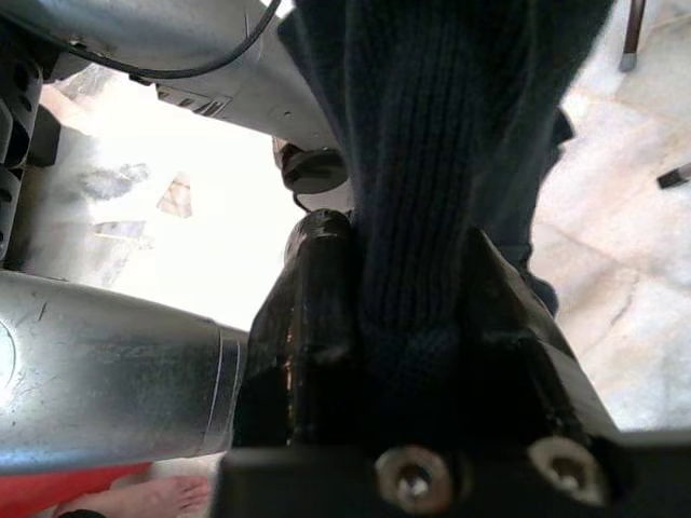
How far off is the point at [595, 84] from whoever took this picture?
It's 32.2 in away.

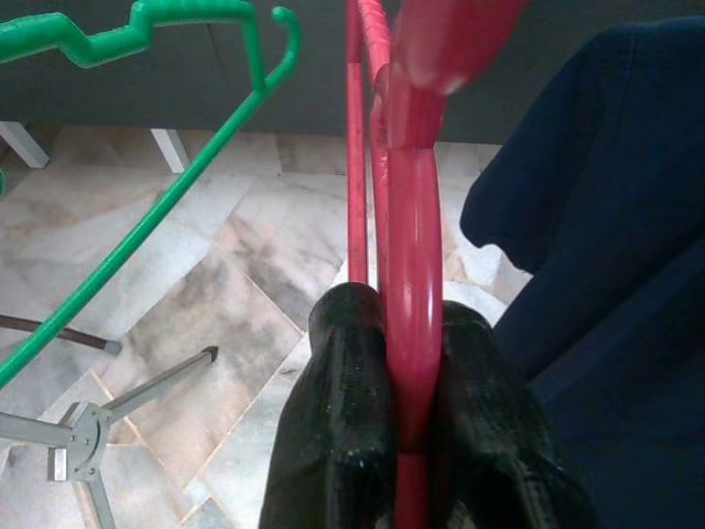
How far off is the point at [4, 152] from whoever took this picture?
It's 47.3 in away.

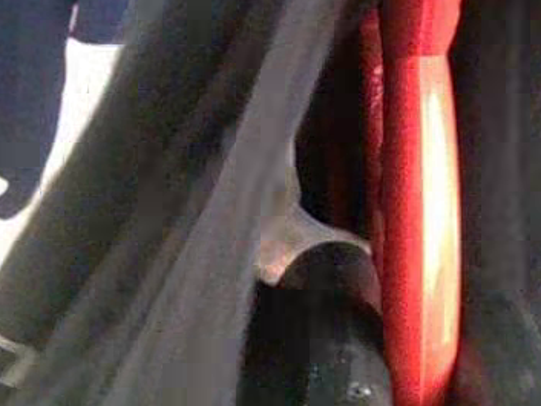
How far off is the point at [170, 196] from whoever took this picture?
It's 3.4 in away.

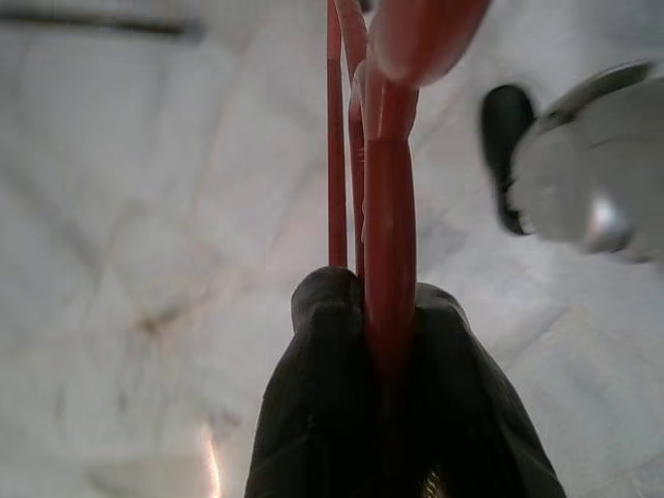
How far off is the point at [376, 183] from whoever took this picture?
It's 2.5 in away.

